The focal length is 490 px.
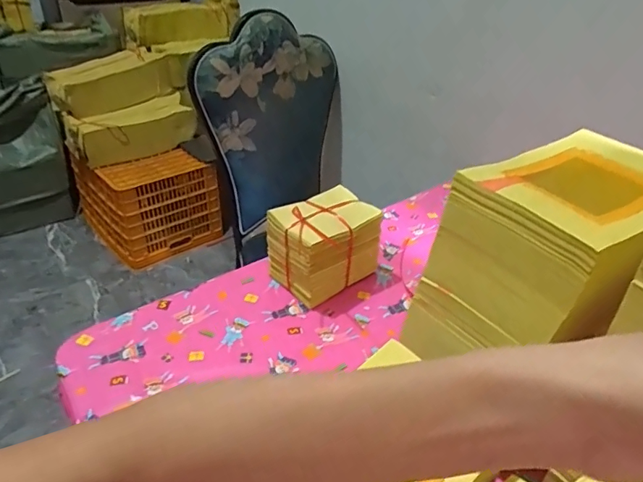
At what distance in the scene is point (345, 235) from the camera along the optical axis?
2.503 ft

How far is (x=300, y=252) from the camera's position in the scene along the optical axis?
0.732 metres

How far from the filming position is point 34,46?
234.1 cm

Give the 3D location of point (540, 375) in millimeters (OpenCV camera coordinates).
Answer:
(76, 47, 170)

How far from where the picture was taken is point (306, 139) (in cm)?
146.7

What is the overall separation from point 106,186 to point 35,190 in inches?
16.74

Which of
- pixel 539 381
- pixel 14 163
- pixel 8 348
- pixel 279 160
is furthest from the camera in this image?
pixel 14 163

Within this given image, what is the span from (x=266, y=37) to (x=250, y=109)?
185mm

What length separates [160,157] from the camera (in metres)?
2.021

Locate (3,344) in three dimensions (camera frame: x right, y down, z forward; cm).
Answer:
(-107.3, 35.1, 165.2)

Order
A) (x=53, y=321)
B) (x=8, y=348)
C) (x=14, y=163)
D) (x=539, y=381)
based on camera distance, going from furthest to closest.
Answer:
(x=14, y=163)
(x=53, y=321)
(x=8, y=348)
(x=539, y=381)

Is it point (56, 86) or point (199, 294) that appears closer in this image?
point (199, 294)

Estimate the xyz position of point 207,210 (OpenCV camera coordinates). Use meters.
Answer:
(-0.479, -0.129, 2.052)

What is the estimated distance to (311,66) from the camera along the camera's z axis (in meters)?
1.322

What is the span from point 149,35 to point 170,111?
36.9 cm

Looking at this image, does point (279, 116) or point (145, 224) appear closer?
point (279, 116)

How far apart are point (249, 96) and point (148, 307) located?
27.63 inches

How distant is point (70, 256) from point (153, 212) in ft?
2.014

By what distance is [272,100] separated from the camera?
133.0cm

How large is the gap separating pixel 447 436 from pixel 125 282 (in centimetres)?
195.2

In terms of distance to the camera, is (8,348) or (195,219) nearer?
(8,348)

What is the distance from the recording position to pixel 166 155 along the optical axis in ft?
6.646

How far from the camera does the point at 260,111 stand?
4.351 feet
